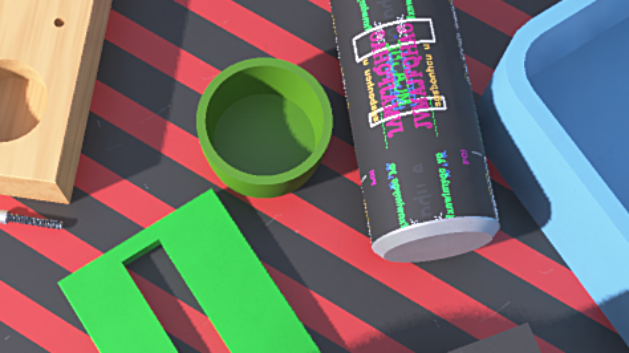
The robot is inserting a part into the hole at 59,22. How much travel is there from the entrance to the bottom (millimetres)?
6 mm

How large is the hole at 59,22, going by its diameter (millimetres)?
5 mm

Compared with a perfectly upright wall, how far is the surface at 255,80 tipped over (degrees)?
5 deg

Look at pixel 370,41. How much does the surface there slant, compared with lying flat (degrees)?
37 deg

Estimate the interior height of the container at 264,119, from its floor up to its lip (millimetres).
25 mm

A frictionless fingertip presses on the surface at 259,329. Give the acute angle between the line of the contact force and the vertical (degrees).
0 deg

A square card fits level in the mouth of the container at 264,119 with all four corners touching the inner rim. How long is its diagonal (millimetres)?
51 mm

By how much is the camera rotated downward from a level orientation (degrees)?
71 deg

